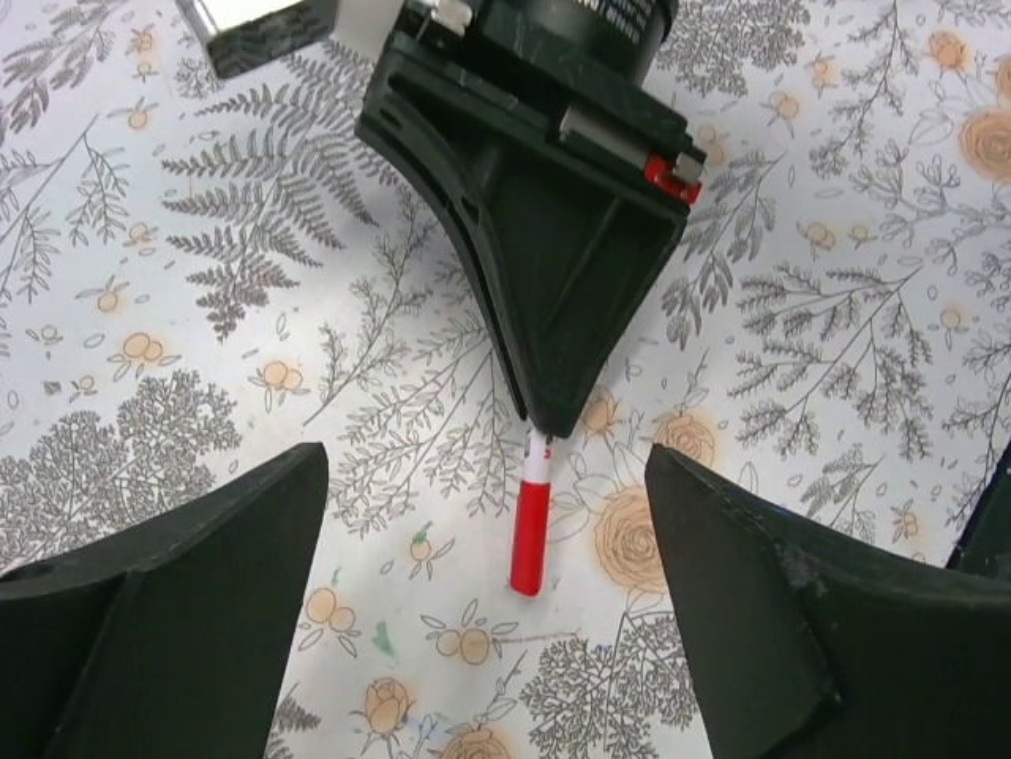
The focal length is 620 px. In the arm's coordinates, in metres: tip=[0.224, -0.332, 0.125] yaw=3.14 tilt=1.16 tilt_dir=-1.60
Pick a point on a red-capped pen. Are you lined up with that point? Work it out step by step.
Red-capped pen: at (534, 486)
Spot straight below the gripper: (475, 501)
Error right in the picture ≈ 0.019 m
Error up in the picture ≈ 0.002 m
Picture right, in the arm's axes = (cos(yaw), sin(yaw)) = (cos(3.14), sin(3.14)) = (-1.000, 0.002)
Picture up, in the arm's axes = (-sin(yaw), cos(yaw)) = (-0.002, -1.000)
Move = error right × picture right + error up × picture up = 0.019 × (-1.000, 0.002) + 0.002 × (-0.002, -1.000) = (-0.019, -0.002) m
Goal = tip + move = (0.224, -0.332) + (-0.019, -0.002) = (0.205, -0.334) m
Distance to move = √((-0.019)² + (-0.002)²) = 0.019 m
Lined up (within 0.02 m)? 0.019 < 0.02, so yes
